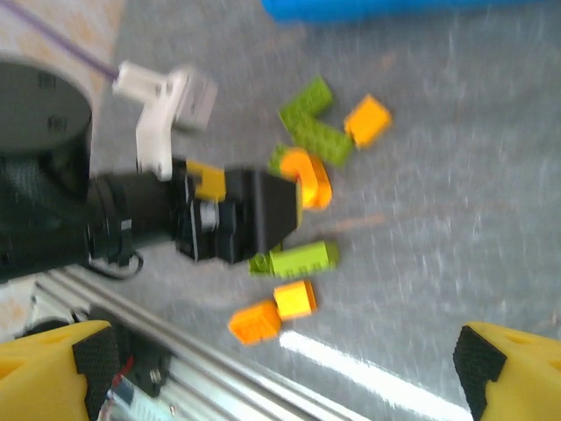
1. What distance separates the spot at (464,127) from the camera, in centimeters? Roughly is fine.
31 centimeters
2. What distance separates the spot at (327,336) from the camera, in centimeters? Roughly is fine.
35 centimeters
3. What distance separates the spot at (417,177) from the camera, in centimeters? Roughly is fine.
33 centimeters
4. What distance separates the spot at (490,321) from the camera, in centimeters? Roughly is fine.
28 centimeters
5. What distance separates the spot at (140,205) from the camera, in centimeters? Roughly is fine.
22 centimeters
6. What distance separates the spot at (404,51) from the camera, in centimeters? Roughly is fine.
35 centimeters
